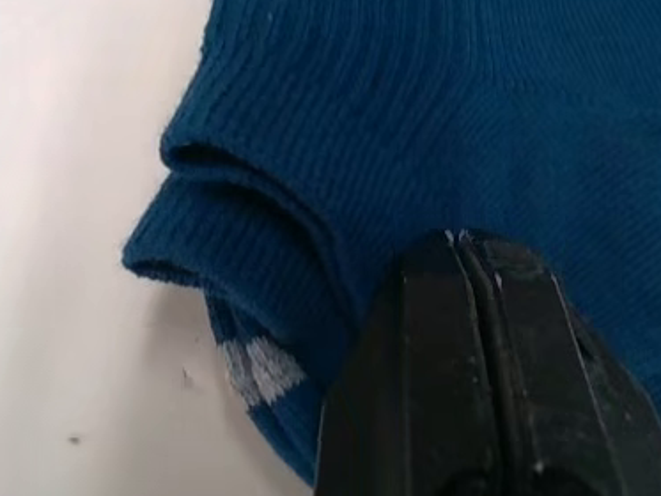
1. How much deeper does the surface at <614, 13> sit in the image than the surface at <552, 335> (cm)? Tell me briefly.
Approximately 4.7 cm.
2. What's the range from the camera to the surface at <321, 22> (cm)? Tell me briefly.
Approximately 10.7 cm.
3. Which one's nearer, the surface at <270, 271> or the surface at <578, 61>? Tell me briefly.
The surface at <270, 271>, by the look of it.
